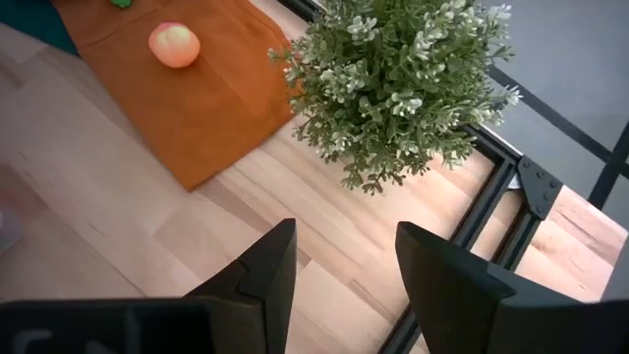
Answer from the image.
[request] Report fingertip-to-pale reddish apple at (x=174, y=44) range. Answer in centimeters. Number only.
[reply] 35.7
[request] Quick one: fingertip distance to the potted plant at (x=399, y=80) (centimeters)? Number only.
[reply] 16.2
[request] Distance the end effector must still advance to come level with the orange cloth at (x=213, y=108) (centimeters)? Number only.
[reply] 30.2
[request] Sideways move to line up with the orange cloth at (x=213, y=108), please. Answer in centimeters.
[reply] left: 13.4
